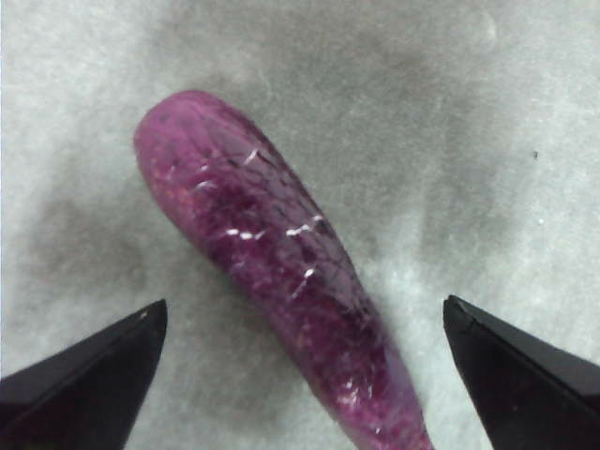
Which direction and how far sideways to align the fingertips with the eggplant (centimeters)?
left by 1.0 centimeters
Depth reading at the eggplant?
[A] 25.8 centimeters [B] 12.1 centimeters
B
